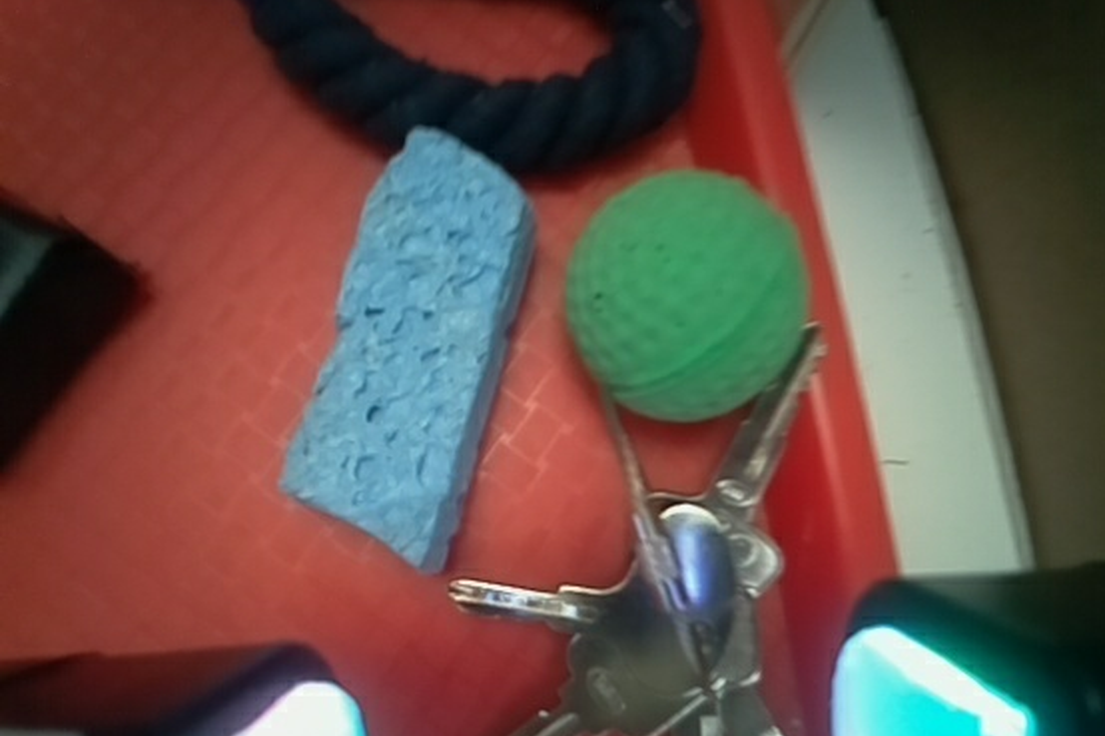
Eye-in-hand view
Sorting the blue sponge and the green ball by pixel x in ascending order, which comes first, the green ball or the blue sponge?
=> The blue sponge
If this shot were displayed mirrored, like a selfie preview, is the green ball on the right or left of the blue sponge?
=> Left
